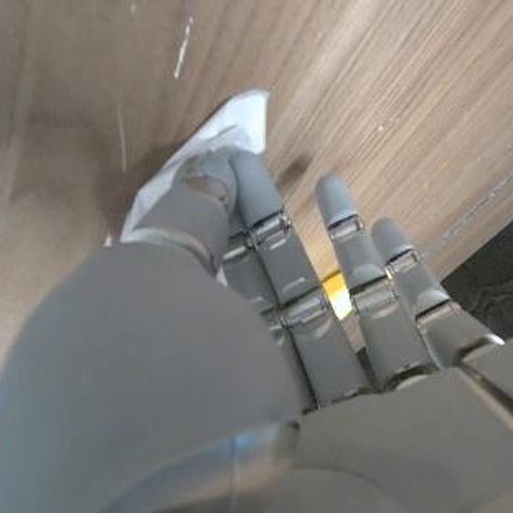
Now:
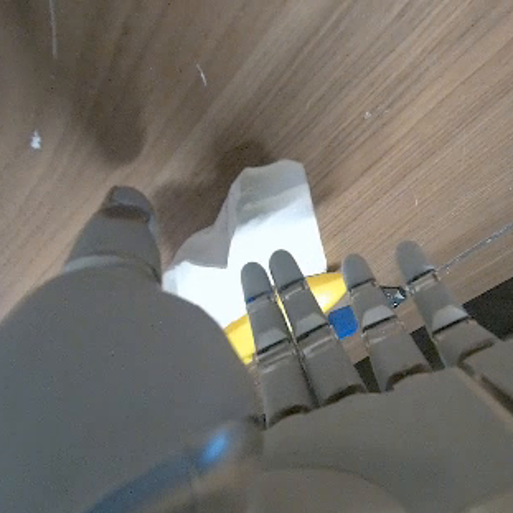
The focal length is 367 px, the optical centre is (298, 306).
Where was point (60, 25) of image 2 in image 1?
[128, 146]
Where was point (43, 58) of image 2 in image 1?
[115, 175]
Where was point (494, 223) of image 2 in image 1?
[495, 179]
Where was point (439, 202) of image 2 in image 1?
[446, 177]
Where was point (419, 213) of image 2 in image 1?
[429, 192]
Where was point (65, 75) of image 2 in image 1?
[132, 182]
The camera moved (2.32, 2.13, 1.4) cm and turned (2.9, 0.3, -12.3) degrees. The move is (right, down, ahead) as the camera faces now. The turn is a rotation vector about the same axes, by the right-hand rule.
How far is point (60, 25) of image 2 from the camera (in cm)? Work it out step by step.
In image 1: (128, 146)
Lens distortion: small, but non-square pixels can throw off triangulation
Depth ~ 10.1 cm
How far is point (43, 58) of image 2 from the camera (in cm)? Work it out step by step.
In image 1: (115, 175)
Lens distortion: small, but non-square pixels can throw off triangulation
Depth ~ 10.6 cm
